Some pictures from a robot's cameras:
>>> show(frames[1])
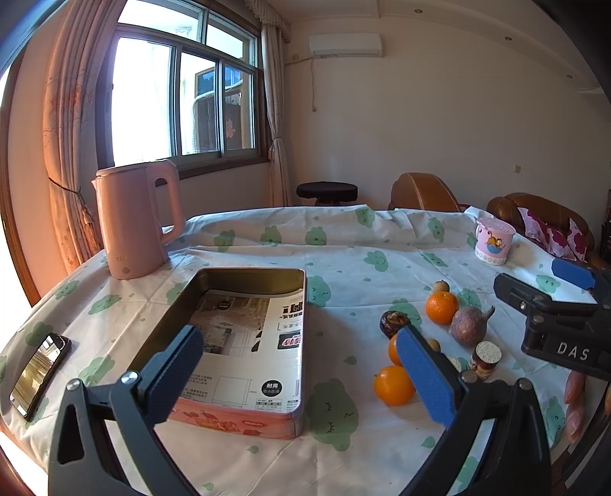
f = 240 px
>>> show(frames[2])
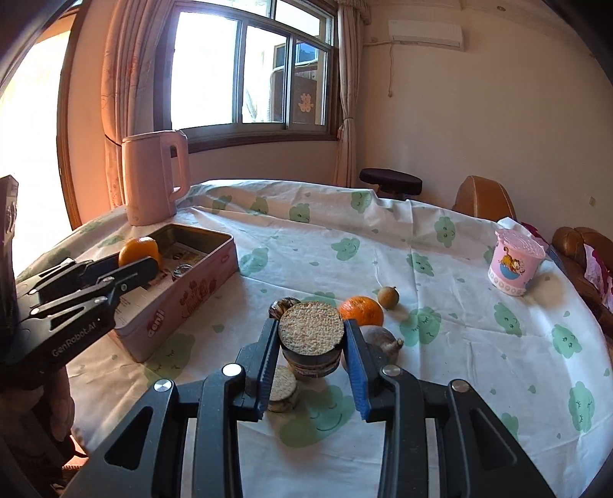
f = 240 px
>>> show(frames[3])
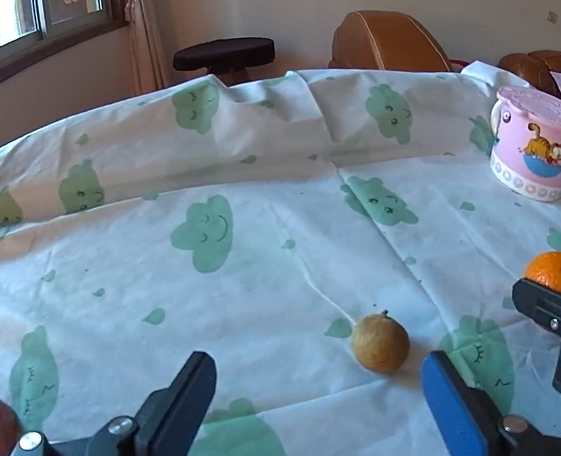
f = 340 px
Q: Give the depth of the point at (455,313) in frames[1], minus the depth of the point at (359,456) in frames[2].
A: 11.2 centimeters.
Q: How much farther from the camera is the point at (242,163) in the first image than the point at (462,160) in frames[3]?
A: 159.6 centimeters.
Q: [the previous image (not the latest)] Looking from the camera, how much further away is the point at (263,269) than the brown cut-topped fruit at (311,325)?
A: 20.9 centimeters.
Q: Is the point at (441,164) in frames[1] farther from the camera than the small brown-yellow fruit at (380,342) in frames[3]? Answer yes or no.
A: Yes.
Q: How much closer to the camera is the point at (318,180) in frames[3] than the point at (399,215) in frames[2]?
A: 14.9 centimeters.
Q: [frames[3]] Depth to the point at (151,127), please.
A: 27.4 centimeters.
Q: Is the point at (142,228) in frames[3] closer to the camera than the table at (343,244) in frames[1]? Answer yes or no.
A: Yes.
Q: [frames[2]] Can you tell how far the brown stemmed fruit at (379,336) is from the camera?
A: 17.3 centimeters.
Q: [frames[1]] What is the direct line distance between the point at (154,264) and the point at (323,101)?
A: 254.3 centimeters.
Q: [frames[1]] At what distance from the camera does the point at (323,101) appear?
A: 213.7 centimeters.
